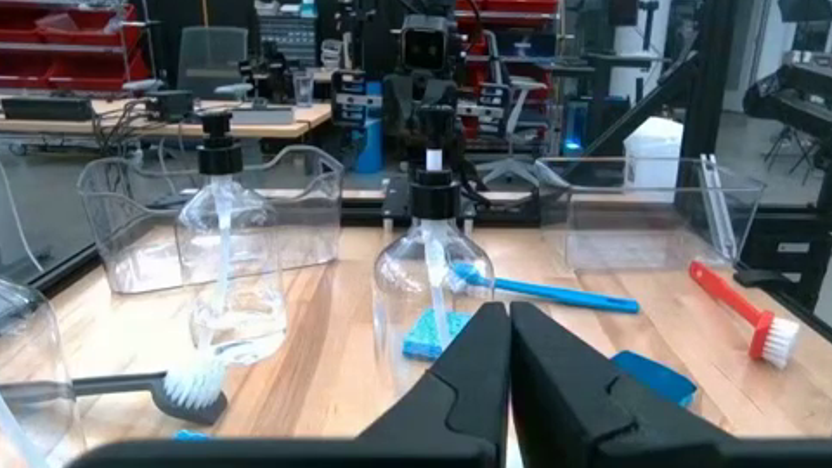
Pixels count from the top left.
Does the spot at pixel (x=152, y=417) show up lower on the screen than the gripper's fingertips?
Yes.
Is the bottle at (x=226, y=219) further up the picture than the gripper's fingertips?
Yes.
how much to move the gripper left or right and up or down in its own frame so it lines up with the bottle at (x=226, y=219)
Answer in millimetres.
The gripper should go 182 mm left and 74 mm down.
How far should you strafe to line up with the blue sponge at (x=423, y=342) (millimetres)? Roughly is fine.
31 mm left or so.
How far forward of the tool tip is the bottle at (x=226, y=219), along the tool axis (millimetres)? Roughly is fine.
290 mm in the pointing direction.
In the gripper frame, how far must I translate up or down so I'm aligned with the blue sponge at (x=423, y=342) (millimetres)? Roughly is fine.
Go 109 mm down.
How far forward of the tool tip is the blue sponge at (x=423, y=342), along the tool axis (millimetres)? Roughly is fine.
178 mm forward.
